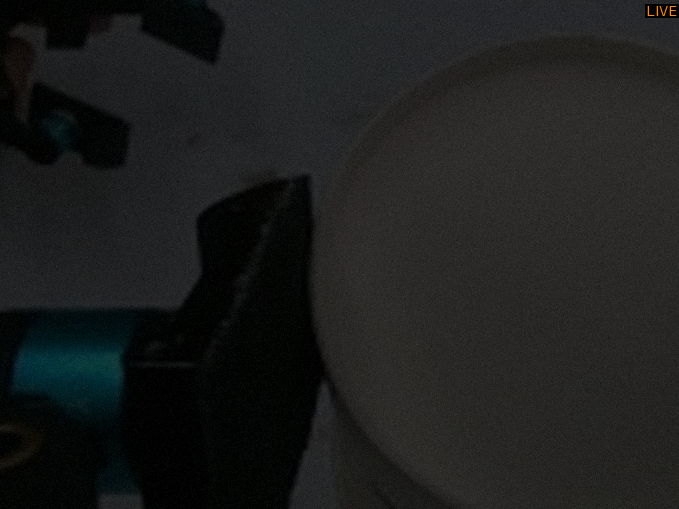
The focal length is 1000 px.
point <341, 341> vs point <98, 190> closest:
point <341, 341>
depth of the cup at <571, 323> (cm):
9.1
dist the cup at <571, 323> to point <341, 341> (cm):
2.1
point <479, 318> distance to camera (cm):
9.2
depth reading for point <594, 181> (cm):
9.8
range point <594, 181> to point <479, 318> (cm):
1.9
